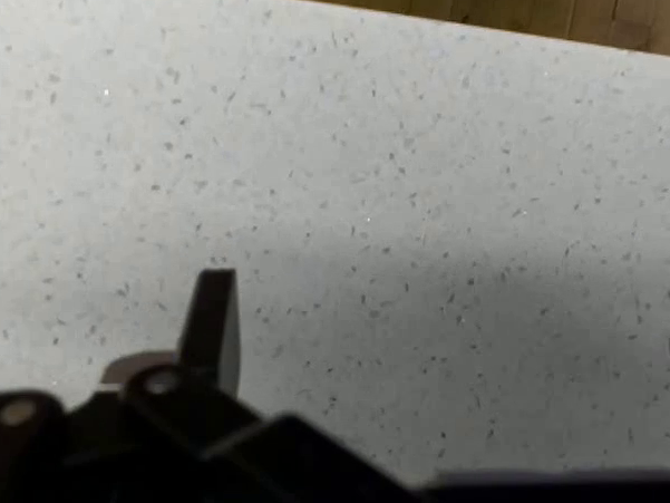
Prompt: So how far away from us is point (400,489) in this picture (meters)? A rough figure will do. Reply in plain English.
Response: Point (400,489) sits 0.09 meters from the camera.

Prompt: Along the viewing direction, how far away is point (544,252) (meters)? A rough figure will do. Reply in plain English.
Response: Point (544,252) is at a depth of 0.31 meters.

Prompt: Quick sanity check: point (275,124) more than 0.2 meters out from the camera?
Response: yes

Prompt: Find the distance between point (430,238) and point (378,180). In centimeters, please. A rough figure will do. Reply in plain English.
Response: distance from point (430,238) to point (378,180) is roughly 3 centimeters

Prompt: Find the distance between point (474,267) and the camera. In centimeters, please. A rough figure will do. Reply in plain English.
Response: In this image, the depth of point (474,267) is roughly 30 centimeters.

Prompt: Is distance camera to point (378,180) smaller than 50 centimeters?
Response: yes

